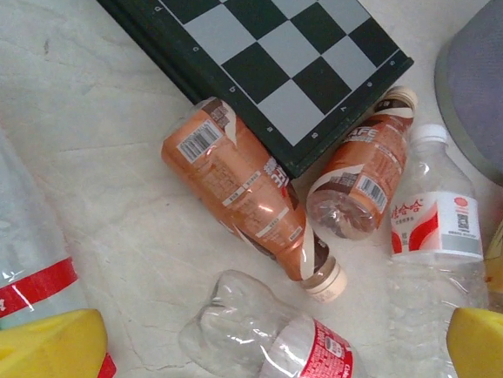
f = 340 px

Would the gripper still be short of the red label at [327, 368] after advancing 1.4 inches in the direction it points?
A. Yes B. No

A

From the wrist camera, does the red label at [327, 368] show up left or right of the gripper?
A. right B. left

A

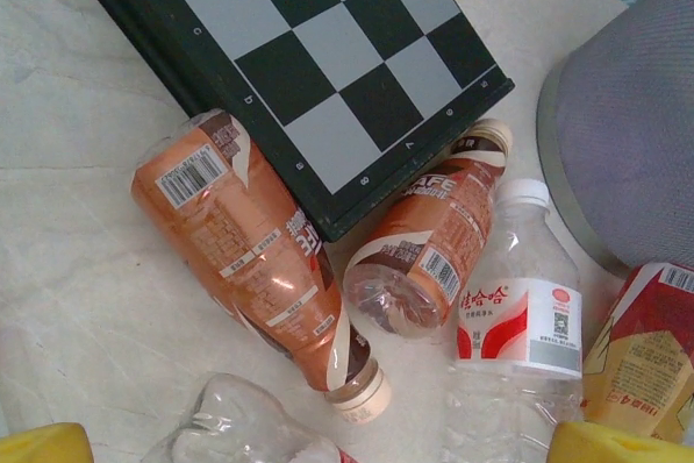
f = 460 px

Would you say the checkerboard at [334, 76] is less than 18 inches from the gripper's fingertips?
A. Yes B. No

A

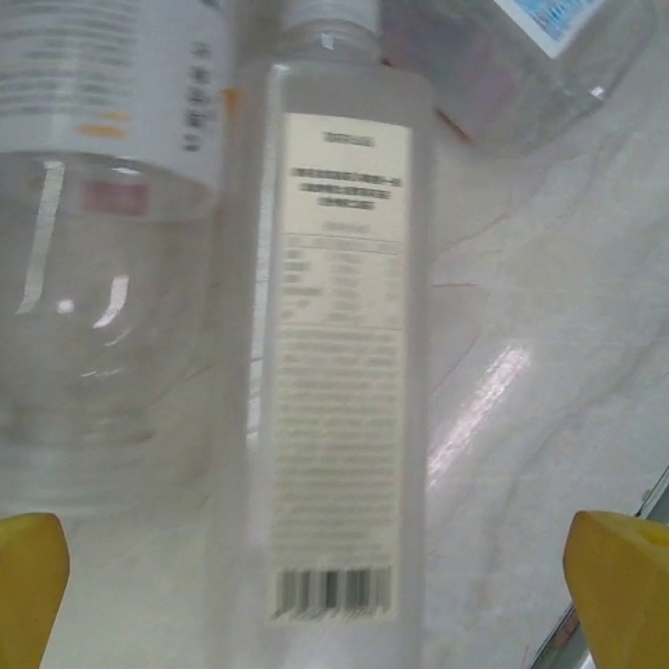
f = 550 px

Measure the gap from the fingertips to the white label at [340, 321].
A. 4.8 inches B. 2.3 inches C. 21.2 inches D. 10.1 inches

B

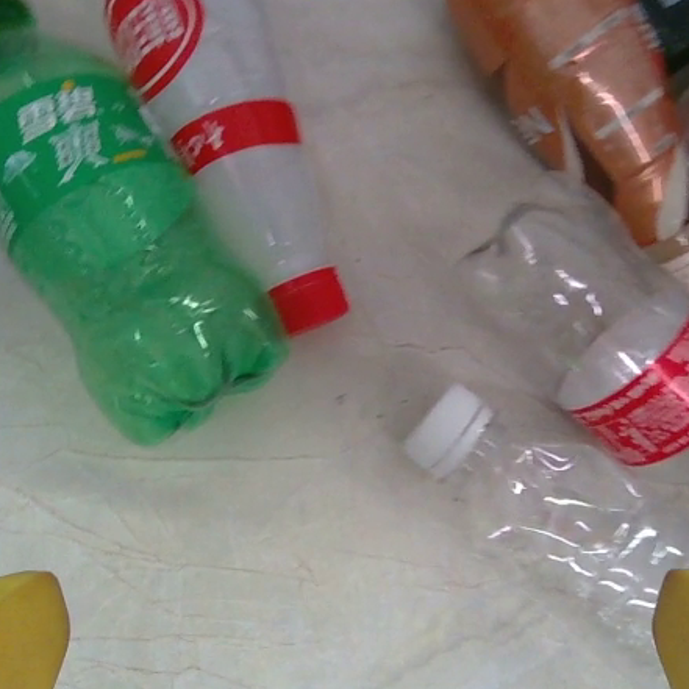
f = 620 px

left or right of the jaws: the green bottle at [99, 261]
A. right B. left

B

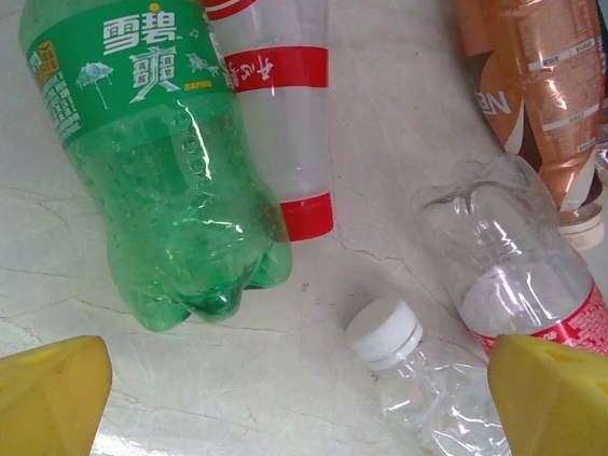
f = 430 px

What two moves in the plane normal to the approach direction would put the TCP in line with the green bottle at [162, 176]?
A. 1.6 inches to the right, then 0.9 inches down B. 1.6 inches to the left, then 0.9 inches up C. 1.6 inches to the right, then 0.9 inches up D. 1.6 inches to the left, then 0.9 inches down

B

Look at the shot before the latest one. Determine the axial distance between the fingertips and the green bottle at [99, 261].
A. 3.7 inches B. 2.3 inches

A

